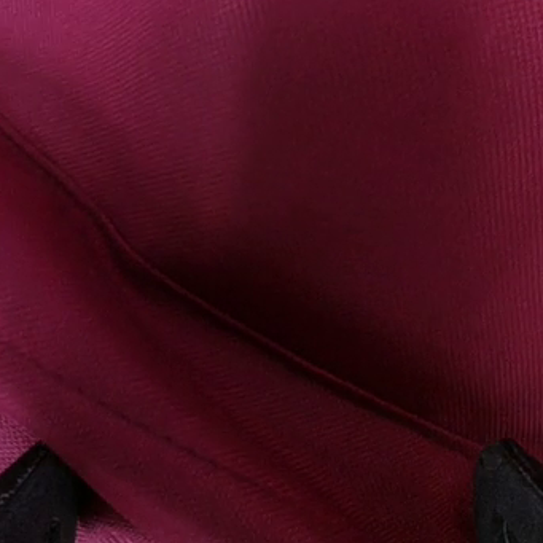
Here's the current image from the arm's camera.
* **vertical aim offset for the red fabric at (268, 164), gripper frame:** Up: 5.0 cm
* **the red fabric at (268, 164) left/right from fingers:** Left: 0.4 cm
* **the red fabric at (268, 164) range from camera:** 9.7 cm
